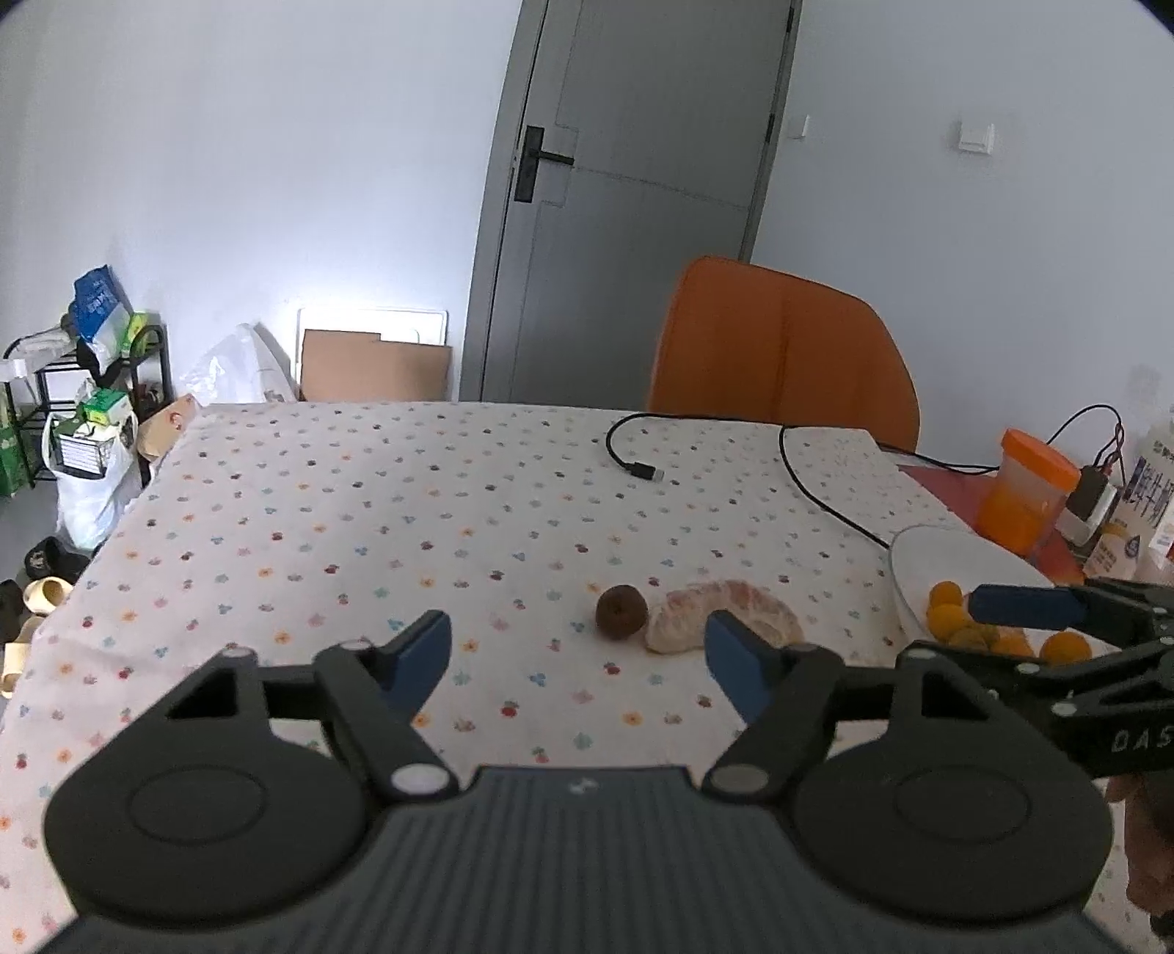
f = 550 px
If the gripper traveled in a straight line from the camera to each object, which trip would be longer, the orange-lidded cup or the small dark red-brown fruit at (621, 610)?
The orange-lidded cup.
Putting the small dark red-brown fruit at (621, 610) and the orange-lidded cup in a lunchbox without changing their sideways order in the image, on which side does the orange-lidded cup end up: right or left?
Right.
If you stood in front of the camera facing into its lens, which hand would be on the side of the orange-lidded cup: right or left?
Left.
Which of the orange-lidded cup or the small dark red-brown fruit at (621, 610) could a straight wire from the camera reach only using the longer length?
The orange-lidded cup.
